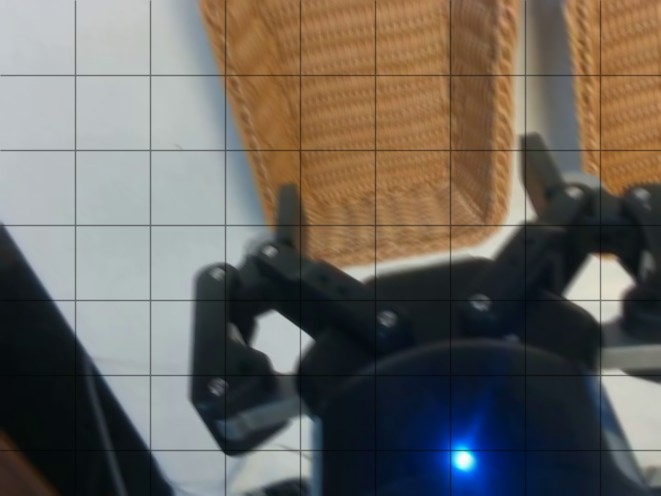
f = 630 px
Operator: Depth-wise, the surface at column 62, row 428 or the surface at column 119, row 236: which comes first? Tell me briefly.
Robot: It looks like the surface at column 119, row 236 is nearer.
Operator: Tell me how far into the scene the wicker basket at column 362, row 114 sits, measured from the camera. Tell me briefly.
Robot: I'd say 20.1 in.
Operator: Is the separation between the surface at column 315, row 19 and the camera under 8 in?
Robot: no
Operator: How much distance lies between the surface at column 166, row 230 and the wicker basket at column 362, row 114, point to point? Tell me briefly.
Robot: It comes to 8.7 in.
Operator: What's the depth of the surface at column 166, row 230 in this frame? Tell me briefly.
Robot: Maybe 23.5 in.
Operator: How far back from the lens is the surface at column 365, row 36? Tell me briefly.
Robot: It's about 18.4 in away.
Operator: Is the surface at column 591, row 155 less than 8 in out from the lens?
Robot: no
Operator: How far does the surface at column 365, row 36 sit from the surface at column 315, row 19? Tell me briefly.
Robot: They're about 1.6 in apart.
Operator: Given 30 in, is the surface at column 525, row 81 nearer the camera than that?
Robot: yes
